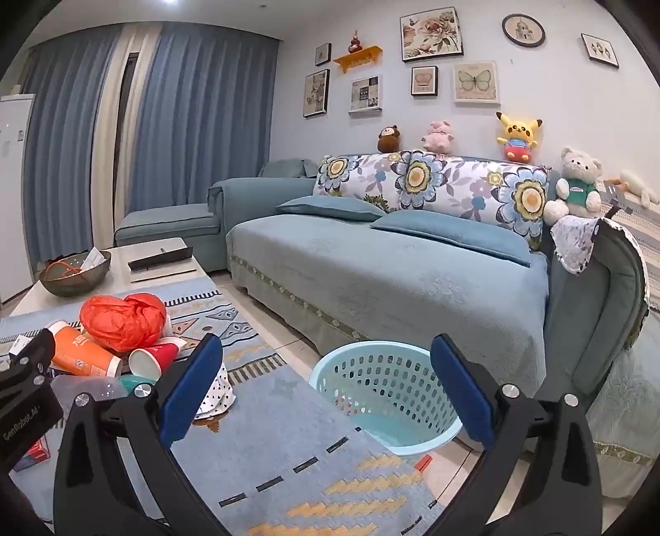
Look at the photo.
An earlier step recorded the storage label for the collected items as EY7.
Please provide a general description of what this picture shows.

The picture shows a living room with a fabric-covered sofa, plush toys, framed wall art, a low table and assorted items on a patterned rug, with a gripper in the foreground.

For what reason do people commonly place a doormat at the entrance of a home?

People commonly use a doormat so that dirt and moisture can be wiped from shoes before entering.

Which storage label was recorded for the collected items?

The recorded storage label was EY7.

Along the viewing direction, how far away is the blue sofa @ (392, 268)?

68.7 centimeters

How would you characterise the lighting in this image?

Bright and fairly even.

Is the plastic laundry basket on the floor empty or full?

The laundry basket appears to be empty.

